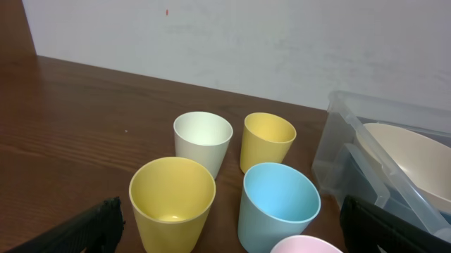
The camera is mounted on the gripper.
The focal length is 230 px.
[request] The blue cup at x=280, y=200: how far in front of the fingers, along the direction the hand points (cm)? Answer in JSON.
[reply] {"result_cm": 13.4}
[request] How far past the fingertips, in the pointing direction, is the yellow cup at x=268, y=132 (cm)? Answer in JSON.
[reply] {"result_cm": 24.8}
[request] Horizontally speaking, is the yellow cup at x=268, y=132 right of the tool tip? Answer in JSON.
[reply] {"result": true}
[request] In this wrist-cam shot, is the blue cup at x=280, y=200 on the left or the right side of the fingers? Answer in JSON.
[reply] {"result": "right"}
